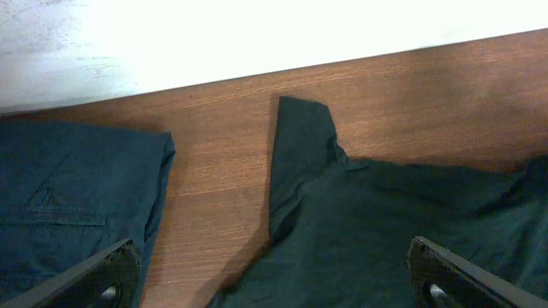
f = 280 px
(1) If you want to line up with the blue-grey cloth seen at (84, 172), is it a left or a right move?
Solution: left
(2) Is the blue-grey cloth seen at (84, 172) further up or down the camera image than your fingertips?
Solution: up
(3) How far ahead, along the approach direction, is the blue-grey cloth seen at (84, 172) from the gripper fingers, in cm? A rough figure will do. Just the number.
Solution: 20
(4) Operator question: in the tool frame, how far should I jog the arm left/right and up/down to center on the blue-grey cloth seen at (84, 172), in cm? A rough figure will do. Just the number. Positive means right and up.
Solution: -22, -9
